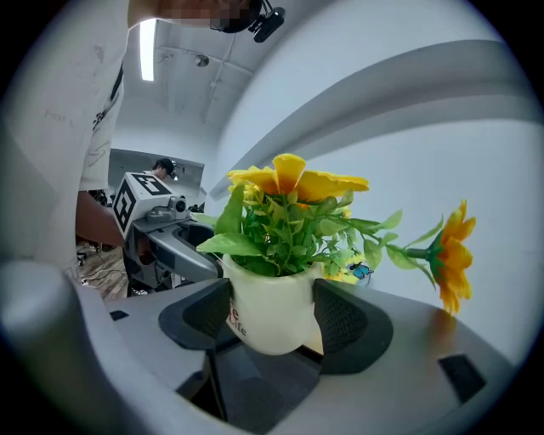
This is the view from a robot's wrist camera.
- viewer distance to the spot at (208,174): 2.39 m
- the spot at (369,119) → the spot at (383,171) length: 0.21 m
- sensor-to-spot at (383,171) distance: 0.32 m
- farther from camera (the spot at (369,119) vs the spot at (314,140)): the spot at (314,140)
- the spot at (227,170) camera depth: 1.25 m
